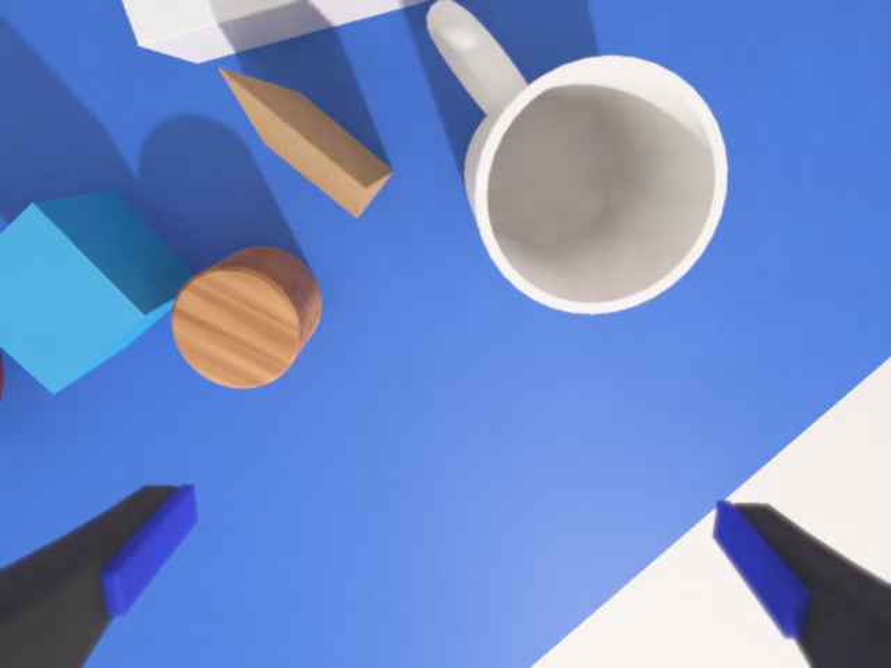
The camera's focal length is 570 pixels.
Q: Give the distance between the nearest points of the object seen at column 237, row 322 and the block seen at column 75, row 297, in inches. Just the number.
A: 0.2
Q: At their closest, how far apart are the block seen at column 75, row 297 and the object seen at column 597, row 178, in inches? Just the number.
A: 5.1
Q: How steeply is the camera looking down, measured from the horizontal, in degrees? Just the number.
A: 71
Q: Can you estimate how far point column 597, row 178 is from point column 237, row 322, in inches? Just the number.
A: 6.4
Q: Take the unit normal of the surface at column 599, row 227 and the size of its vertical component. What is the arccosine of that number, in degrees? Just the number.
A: 89
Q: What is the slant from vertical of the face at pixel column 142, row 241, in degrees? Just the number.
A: 0
